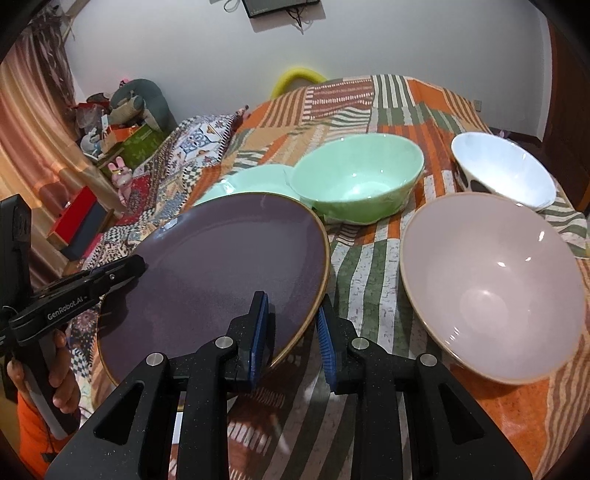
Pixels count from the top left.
As the crow flies, the point at (434, 354) to the mint green bowl located at (357, 181) is 21 cm.
The range from the camera to the plate located at (221, 270) is 17 cm.
In this image, the depth of the mint green bowl located at (357, 181) is roughly 26 cm.
The z-distance from the camera to the point at (222, 139) is 61 cm.
The depth at the point at (434, 354) is 11 cm.
